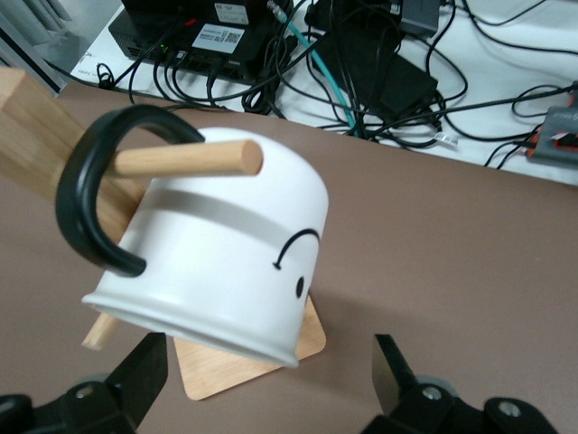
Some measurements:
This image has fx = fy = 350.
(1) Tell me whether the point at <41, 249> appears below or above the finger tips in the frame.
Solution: above
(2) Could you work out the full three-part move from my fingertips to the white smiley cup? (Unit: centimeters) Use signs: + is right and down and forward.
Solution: (-1.2, -5.7, -3.4)
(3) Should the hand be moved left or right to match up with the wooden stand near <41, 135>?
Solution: left
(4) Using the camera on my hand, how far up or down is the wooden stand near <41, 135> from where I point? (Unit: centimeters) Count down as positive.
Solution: -9.4
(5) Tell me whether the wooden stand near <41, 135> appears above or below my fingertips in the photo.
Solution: above
